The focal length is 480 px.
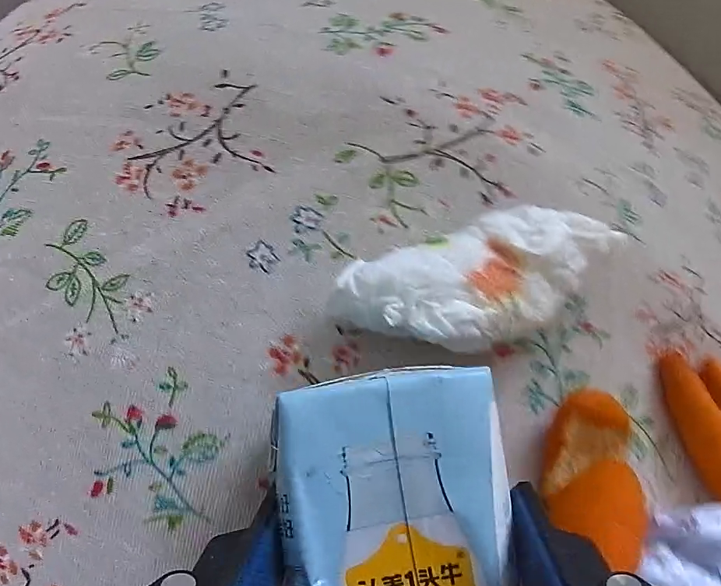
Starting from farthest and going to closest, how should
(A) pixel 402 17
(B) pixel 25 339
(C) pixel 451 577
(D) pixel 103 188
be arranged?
(A) pixel 402 17
(D) pixel 103 188
(B) pixel 25 339
(C) pixel 451 577

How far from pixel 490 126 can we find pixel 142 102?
0.422 ft

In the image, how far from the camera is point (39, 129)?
143mm

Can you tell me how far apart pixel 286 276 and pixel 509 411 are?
0.081m

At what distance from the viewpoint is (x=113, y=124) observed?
14.8 cm

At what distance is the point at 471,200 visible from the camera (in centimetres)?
16.2

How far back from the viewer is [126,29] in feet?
0.536

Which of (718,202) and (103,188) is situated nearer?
(103,188)

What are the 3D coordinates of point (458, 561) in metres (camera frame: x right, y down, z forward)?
(0.020, 0.056, 0.088)

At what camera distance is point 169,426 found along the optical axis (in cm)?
12.2

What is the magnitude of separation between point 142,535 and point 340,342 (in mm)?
80

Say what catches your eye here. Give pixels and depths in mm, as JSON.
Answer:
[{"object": "pale blue milk carton", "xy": [405, 490], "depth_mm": 92}, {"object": "crumpled white tissue", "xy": [468, 279], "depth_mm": 125}]

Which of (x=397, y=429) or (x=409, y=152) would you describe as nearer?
(x=397, y=429)

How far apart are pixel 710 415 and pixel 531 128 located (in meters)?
0.134

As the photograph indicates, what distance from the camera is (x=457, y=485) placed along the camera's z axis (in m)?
0.092

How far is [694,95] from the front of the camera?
0.774 ft

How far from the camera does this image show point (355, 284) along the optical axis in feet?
0.411

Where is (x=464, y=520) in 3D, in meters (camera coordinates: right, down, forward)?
(0.021, 0.047, 0.090)
